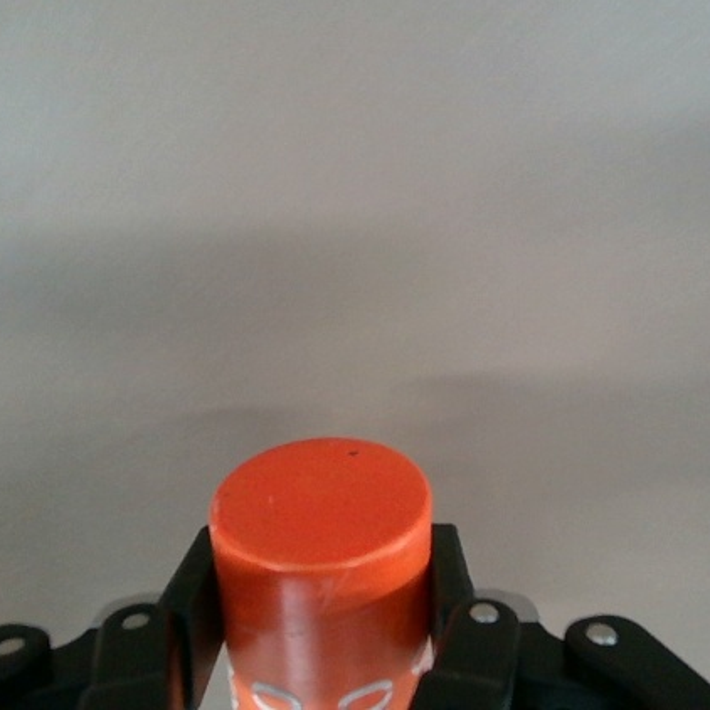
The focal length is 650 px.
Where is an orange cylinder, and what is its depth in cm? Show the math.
Location: (322, 520)
Edges: (217, 573), (426, 573)
Span in pixels = 426 − 217 = 209 px
Actual span ≈ 4.2 cm
Depth = focal length × actual span ÷ span in pixels = 650 × 4.2 ÷ 209 = 13.1 cm
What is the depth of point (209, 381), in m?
0.213
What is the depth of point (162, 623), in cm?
11.5
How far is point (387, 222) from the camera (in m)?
0.198
